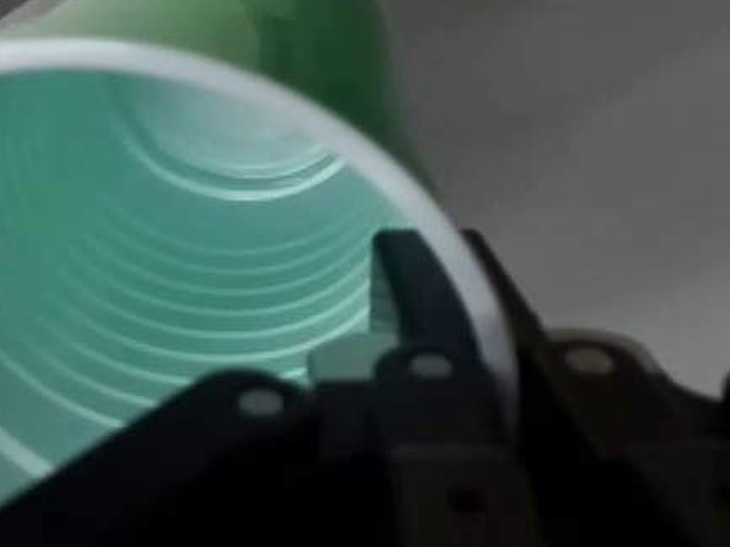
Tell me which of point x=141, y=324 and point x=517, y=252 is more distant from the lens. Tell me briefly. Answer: I think point x=517, y=252.
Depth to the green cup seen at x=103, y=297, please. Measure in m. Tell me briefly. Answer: That's 0.218 meters.
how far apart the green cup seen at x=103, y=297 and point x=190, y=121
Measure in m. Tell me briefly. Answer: About 0.050 meters apart.
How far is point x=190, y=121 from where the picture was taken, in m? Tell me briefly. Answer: Close to 0.251 meters.
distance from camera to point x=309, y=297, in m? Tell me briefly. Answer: Roughly 0.232 meters.
